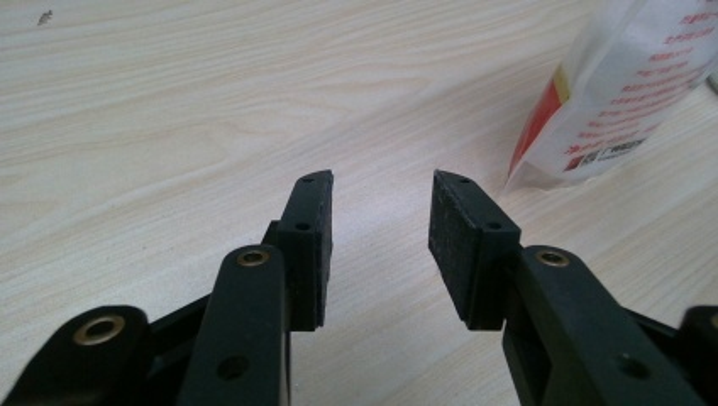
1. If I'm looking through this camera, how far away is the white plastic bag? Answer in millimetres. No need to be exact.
115 mm
